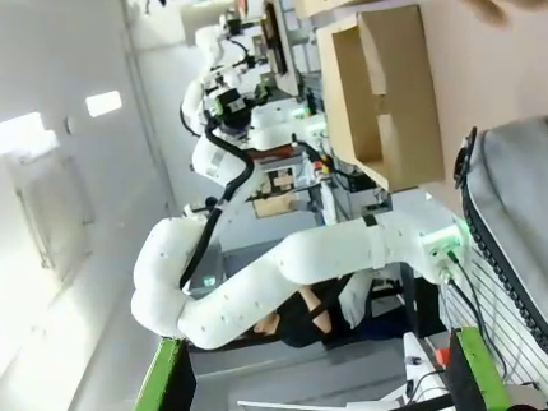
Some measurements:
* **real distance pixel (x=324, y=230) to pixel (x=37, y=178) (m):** 2.580
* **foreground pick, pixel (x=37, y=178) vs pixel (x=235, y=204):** pixel (x=235, y=204)
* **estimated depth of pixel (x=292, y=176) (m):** 3.337
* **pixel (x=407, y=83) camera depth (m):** 0.573
